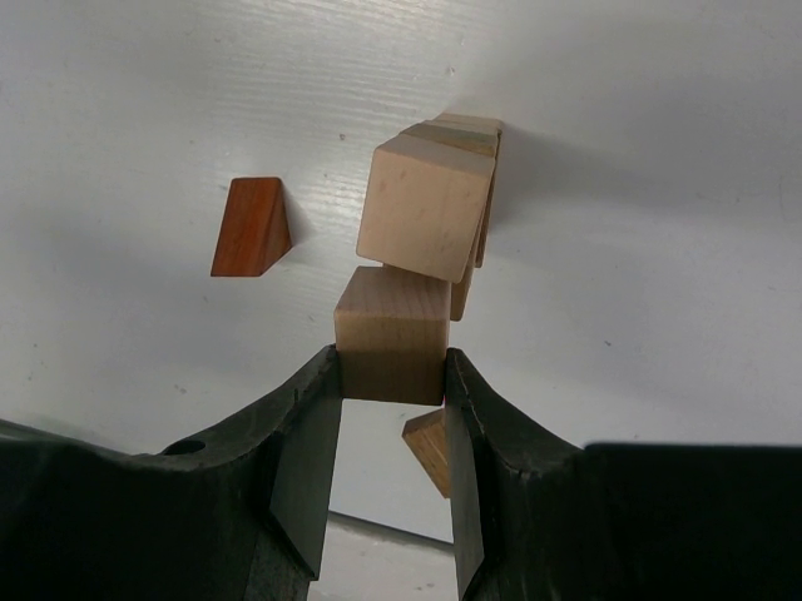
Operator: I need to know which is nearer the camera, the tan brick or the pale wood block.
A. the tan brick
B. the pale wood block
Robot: B.
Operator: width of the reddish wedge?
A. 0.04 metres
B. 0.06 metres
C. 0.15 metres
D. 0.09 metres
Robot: A.
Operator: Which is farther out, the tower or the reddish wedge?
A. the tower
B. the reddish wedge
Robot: B.
